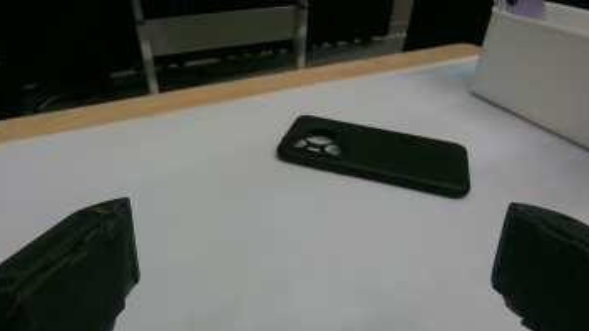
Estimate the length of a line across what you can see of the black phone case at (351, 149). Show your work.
Actual size ≈ 15.9 cm
Edges: (284, 136), (467, 173)
Apparent size = √((467 - 284)² + (173 - 136)²) = 187 px
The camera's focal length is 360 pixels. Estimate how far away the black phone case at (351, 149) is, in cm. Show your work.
Distance from the camera = focal length × actual size / apparent size = 360 × 15.9 / 187 = 30.6 cm
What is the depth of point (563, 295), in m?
0.07
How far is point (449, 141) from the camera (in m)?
0.36
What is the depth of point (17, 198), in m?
0.28
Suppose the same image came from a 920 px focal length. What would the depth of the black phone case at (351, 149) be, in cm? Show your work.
Distance from the camera = focal length × actual size / apparent size = 920 × 15.9 / 187 = 78.2 cm
